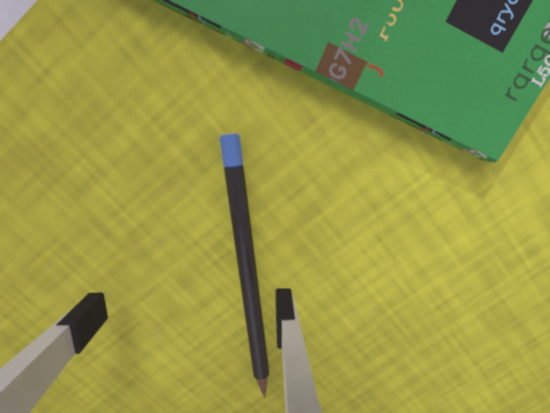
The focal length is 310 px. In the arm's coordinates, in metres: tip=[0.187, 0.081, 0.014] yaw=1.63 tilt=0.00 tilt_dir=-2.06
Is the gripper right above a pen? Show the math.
Pen: pixel (245, 255)
Going straight down, the gripper lands at: (201, 280)
Error right in the picture ≈ 0.024 m
Error up in the picture ≈ 0.018 m
Picture right, in the arm's axes = (cos(yaw), sin(yaw)) = (cos(1.63), sin(1.63)) = (-0.059, 0.998)
Picture up, in the arm's axes = (-sin(yaw), cos(yaw)) = (-0.998, -0.059)
Move = error right · picture right + error up · picture up = 0.024 · (-0.059, 0.998) + 0.018 · (-0.998, -0.059) = (-0.019, 0.023) m
Target = tip + move = (0.187, 0.081) + (-0.019, 0.023) = (0.168, 0.104) m
Length of the move = √((-0.019)² + 0.023²) = 0.030 m
Lined up (within 0.02 m)? 0.030 ≥ 0.02, so no
